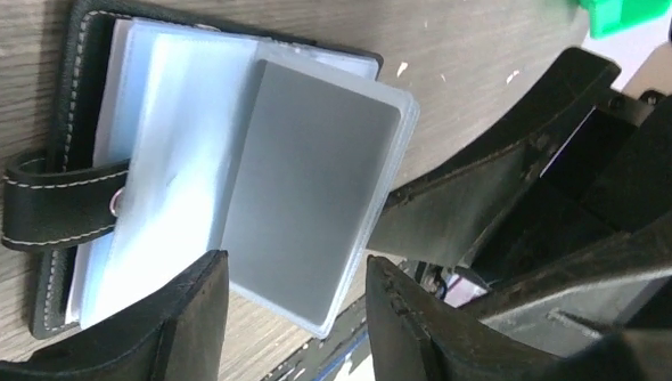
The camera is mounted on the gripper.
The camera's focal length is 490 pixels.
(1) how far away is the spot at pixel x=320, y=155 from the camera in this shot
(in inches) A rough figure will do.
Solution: 6in
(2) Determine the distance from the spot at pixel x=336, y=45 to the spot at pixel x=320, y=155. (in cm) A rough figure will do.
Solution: 7cm
